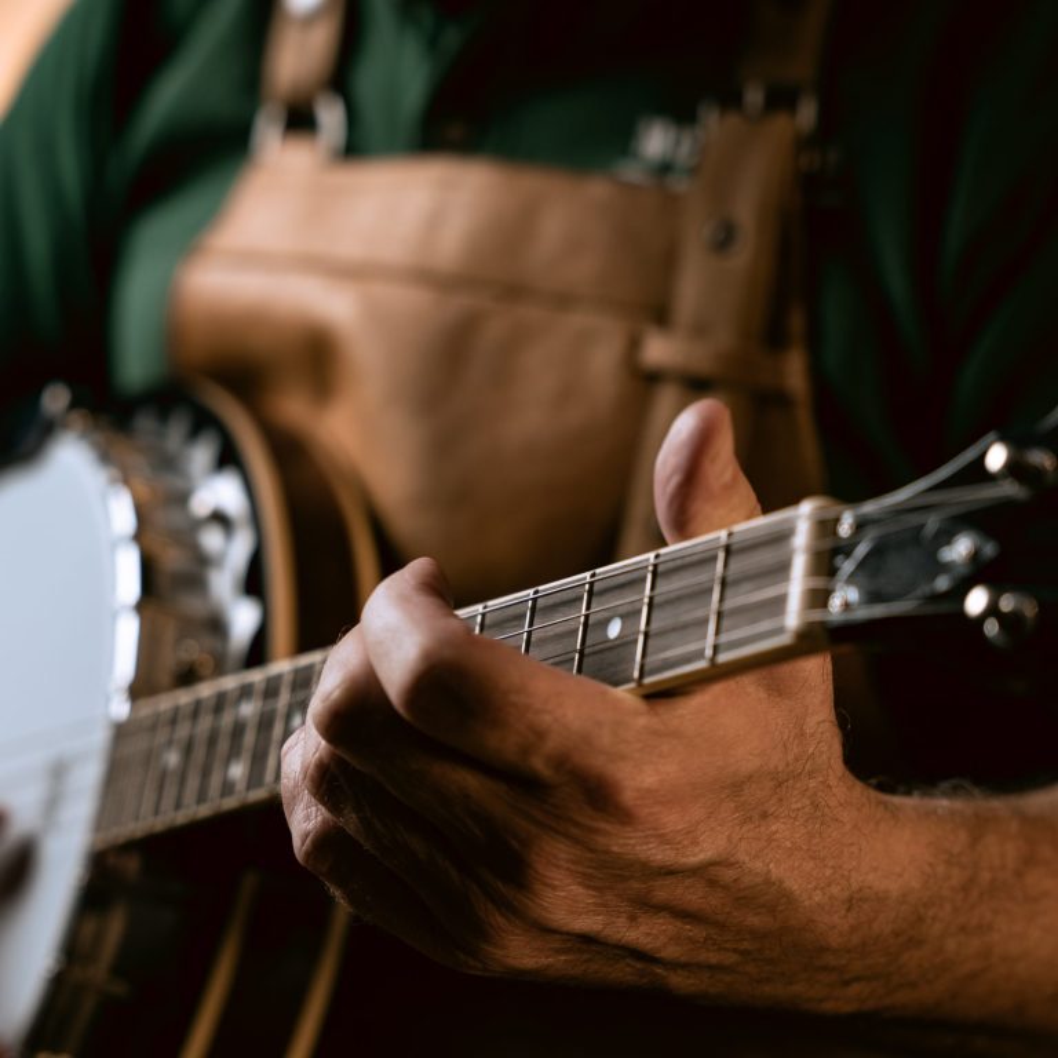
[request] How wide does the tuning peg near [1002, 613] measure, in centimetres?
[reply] Somewhere near 1.7 cm.
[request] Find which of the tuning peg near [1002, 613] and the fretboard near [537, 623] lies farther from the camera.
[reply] The fretboard, it's more distant.
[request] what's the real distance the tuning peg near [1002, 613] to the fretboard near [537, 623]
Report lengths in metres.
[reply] Best guess: 0.190 m.
